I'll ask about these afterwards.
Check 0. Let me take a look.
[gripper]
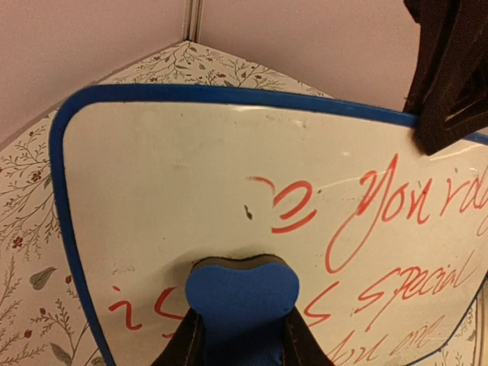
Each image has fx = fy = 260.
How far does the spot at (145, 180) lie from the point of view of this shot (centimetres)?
8.2 cm
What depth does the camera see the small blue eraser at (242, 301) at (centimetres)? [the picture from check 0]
7.7 cm
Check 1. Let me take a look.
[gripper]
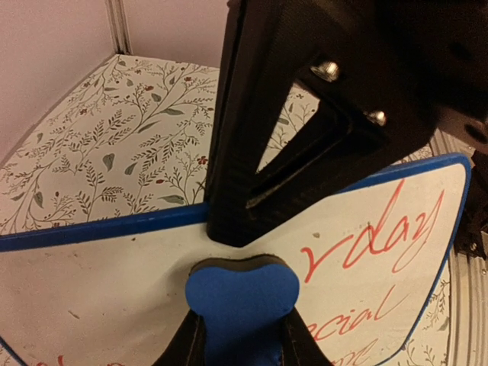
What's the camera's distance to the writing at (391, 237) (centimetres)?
11.4 cm
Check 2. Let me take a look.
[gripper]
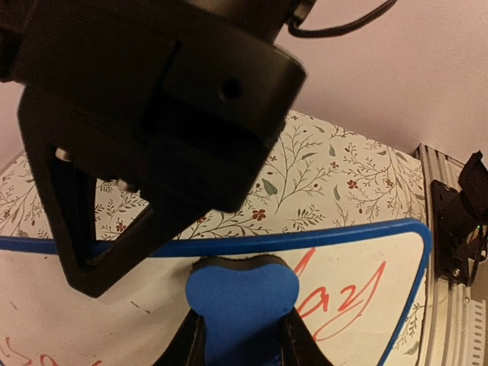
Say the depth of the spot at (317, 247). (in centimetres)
9.9 cm
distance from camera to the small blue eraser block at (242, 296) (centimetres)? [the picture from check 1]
7.8 cm
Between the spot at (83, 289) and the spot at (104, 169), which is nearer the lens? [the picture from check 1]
the spot at (83, 289)
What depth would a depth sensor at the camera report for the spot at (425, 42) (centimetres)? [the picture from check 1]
4.0 cm
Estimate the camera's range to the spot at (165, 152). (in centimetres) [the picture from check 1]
34.9 cm
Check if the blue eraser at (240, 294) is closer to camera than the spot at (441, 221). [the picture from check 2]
yes
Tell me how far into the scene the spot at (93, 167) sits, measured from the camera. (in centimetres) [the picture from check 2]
6.1 cm
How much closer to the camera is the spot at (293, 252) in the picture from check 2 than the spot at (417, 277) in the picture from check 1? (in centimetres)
4.1 cm
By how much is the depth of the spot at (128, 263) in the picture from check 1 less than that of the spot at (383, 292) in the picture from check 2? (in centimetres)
2.7 cm
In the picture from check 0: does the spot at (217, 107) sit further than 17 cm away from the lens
no
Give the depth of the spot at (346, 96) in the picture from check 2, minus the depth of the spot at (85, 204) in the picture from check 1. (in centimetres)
20.0 cm
